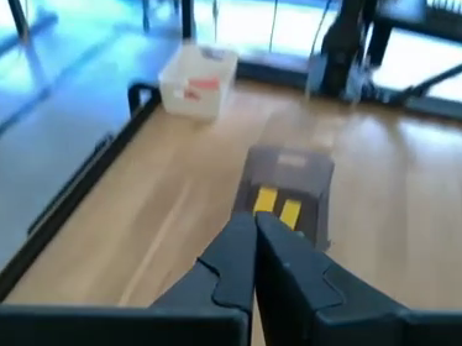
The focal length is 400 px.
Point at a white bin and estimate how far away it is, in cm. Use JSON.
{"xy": [189, 101], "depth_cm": 84.3}
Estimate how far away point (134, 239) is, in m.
0.626
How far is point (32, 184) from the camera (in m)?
1.907
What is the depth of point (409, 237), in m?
0.639
